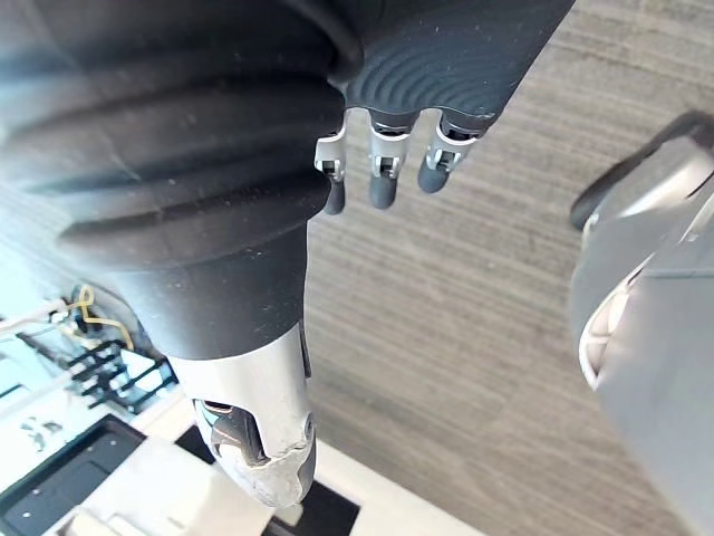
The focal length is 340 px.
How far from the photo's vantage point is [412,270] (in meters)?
0.684

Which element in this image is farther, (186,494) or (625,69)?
(186,494)

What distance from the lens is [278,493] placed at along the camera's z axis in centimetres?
9.3

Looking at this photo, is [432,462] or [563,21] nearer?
[563,21]

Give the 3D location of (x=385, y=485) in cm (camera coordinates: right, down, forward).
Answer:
(11.0, 62.9, 104.3)

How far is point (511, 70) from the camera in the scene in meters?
0.089

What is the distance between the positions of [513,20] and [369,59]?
0.030m

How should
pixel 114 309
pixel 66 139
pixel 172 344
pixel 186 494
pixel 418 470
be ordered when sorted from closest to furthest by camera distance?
1. pixel 66 139
2. pixel 172 344
3. pixel 186 494
4. pixel 418 470
5. pixel 114 309

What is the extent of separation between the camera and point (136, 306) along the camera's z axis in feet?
0.202

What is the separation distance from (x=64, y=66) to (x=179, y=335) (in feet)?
0.141

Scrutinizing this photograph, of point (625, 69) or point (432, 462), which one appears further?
point (432, 462)

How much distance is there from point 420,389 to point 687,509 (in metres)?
0.701

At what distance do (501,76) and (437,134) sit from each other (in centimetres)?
7.3

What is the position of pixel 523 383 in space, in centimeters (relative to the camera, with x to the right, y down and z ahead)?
(36.3, 21.3, 70.7)

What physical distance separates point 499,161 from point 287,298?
21.85 inches

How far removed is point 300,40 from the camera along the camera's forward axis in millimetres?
50

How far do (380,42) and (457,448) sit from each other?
38.54 inches

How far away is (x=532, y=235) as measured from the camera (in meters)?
0.560

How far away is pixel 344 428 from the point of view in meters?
1.041

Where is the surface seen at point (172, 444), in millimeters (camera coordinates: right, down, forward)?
(-362, 333, 687)

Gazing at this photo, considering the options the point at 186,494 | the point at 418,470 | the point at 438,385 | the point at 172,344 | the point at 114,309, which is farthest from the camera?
the point at 114,309

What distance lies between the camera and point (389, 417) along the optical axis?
0.926m

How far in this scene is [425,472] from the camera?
38.44 inches
